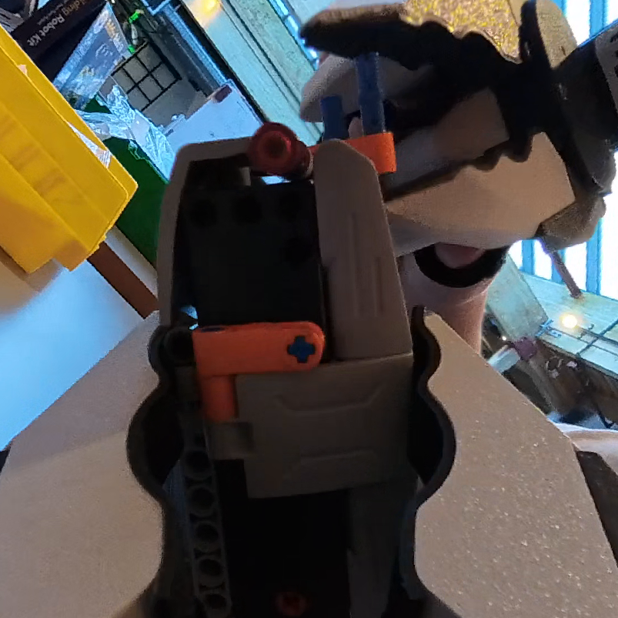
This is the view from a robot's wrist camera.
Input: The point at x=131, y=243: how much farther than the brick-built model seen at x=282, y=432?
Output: Roughly 86.9 cm.
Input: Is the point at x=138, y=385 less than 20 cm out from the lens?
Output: Yes.
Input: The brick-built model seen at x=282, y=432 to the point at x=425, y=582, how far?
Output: Roughly 4.7 cm.
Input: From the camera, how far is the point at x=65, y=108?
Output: Roughly 64.2 cm.
